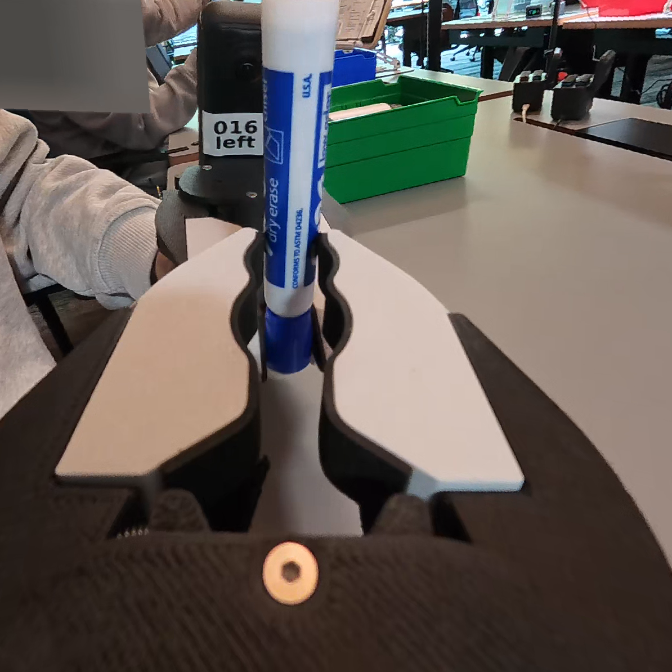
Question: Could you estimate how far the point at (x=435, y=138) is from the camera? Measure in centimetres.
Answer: 51 cm.

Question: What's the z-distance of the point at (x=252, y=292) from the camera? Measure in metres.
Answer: 0.10 m.

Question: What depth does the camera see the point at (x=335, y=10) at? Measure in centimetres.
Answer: 9 cm.

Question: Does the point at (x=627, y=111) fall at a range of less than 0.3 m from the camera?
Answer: Nope.

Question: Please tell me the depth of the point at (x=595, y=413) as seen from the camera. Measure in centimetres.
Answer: 27 cm.

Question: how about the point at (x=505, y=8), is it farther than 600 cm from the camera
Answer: Nope.

